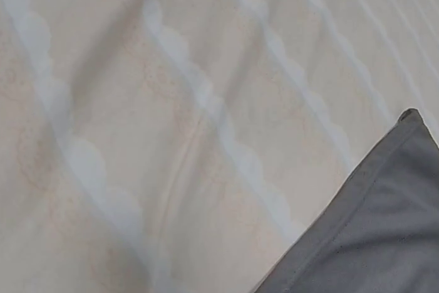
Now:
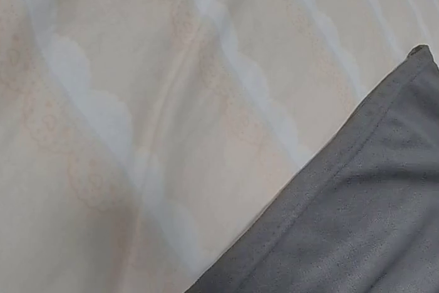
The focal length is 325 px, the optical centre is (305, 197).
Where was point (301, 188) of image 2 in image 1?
[294, 262]
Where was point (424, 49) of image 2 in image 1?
[413, 113]
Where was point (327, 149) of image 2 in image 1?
[318, 223]
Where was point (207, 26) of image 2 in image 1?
[206, 119]
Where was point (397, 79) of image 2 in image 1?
[387, 146]
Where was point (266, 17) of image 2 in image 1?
[260, 104]
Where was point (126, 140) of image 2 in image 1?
[138, 229]
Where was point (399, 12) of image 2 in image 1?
[390, 78]
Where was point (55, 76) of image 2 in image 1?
[74, 175]
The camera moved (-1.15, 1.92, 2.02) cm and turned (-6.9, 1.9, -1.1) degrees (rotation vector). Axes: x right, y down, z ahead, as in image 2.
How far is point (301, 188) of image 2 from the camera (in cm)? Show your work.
Same point in image 1: (294, 262)
Lens distortion: small
With the camera's turn undone = (294, 262) rotated by (6.9, -1.9, 1.1) degrees = (283, 222)
Disparity in y = 222 - 188 = 34 px
Pixels from centre = 222 - 197 = 25 px
Depth = (focal length × move down - pixels from centre × move ahead) / disparity = (325 × 1.92 - 25 × 2.02) / 34 = (624 - 50.5) / 34 = 573.5 / 34 = 16.9 cm
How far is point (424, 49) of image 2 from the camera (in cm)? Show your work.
Same point in image 1: (413, 113)
Lens distortion: too large to triangulate
Depth by eye ≈ 26.7 cm
